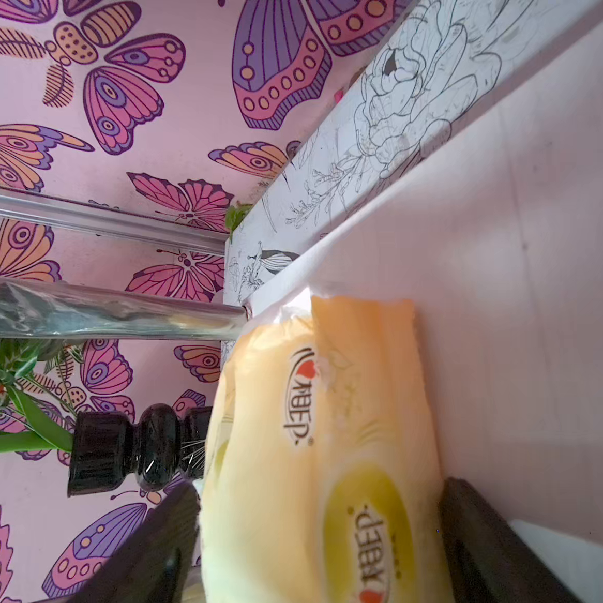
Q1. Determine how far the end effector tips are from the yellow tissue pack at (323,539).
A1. 15 millimetres

